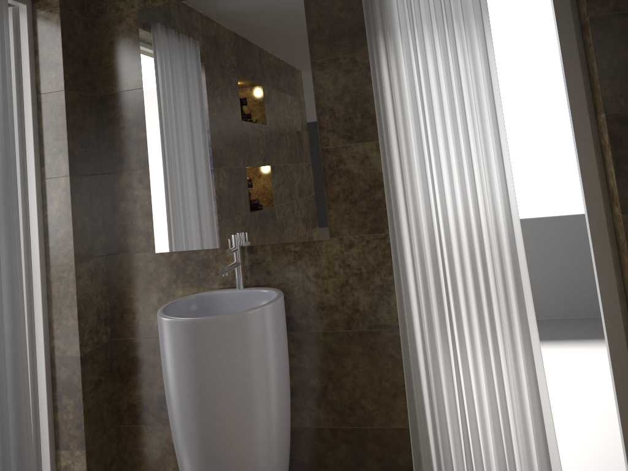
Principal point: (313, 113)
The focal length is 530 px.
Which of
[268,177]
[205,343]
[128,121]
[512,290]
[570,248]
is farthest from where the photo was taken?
[570,248]

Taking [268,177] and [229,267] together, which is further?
[268,177]

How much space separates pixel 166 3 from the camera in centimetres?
236

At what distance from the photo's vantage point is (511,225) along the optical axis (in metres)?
1.90

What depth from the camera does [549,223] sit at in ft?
14.0

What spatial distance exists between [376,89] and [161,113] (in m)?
0.95

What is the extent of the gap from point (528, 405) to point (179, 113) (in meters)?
1.74

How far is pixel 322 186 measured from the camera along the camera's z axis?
2113 mm

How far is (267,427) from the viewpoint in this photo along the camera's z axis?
1762mm

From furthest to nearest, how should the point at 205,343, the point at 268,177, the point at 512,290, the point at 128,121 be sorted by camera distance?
the point at 128,121 → the point at 268,177 → the point at 512,290 → the point at 205,343

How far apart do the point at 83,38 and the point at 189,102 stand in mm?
587

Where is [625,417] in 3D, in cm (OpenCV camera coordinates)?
(111, 109, 189)

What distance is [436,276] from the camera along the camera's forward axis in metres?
1.94

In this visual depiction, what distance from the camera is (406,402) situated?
198 centimetres

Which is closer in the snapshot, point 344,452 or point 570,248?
point 344,452

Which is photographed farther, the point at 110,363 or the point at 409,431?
the point at 110,363

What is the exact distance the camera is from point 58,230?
217 cm

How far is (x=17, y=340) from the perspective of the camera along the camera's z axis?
1.75 meters

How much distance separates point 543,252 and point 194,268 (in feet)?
10.3

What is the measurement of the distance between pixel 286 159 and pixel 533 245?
117 inches

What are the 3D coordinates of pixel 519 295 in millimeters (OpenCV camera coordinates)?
(723, 641, 1869)

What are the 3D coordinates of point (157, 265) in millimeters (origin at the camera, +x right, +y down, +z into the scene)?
(-671, 652, 2270)

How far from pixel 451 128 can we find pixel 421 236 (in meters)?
0.42
